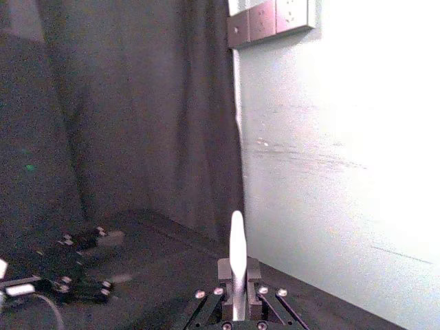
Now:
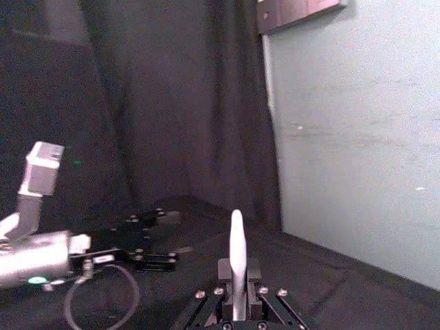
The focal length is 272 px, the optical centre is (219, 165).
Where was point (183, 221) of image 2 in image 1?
[136, 238]
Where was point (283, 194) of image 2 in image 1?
[247, 212]
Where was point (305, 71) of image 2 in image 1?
[273, 88]
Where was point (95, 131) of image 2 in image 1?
[44, 135]
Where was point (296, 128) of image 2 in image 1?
[262, 145]
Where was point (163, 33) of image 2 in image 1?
[128, 37]
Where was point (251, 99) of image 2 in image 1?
[219, 112]
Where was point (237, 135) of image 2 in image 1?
[202, 149]
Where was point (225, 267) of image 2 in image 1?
on the gripper
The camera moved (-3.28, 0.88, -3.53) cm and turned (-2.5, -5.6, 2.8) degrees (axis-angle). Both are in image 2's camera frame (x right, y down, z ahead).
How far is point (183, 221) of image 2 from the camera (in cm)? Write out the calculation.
In image 1: (136, 238)
Lens distortion: small
Corrected for the turn = (136, 238) rotated by (2.5, 5.6, -2.8) degrees = (168, 227)
Disparity in x = 168 - 183 = -15 px
Pixels from centre = 168 - 219 = -51 px
Depth = (focal length * move right - pixels from centre * move ahead) / disparity = (272 * (-3.28) - (-51) * (-3.53)) / (-15) = (-892.16 - 180.03) / (-15) = -1072.19 / (-15) = 71.5 cm
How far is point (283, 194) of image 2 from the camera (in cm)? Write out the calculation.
In image 1: (247, 212)
Lens distortion: small
Corrected for the turn = (247, 212) rotated by (2.5, 5.6, -2.8) degrees = (276, 198)
Disparity in x = 276 - 283 = -7 px, too small to triangulate
Estimated depth ≈ 96.4 cm
